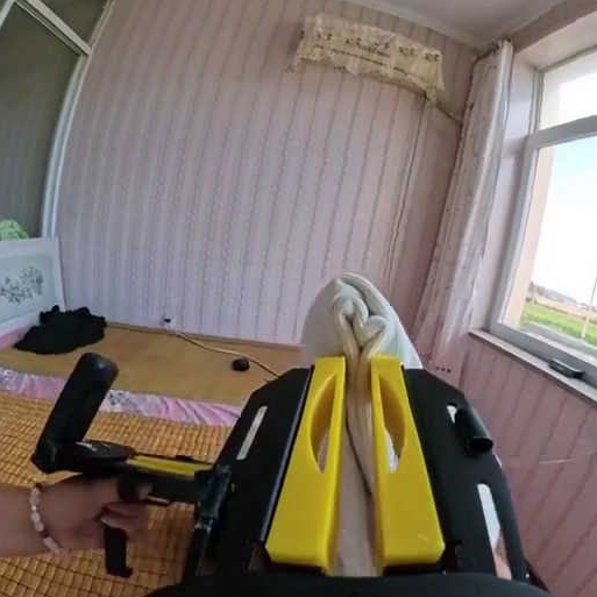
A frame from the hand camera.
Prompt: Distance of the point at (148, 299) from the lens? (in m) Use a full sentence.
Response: The range from the camera to the point at (148, 299) is 2.18 m.

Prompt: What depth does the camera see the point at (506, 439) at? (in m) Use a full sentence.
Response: From the lens, the point at (506, 439) is about 1.46 m away.

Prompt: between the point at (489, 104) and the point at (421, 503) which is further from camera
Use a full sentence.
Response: Between the point at (421, 503) and the point at (489, 104), the one that lies farther from the camera is the point at (489, 104).

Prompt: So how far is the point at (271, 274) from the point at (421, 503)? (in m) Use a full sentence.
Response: Taking depth into account, the point at (271, 274) and the point at (421, 503) are 2.20 m apart.

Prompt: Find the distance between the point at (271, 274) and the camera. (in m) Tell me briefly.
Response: The point at (271, 274) is at a depth of 2.23 m.

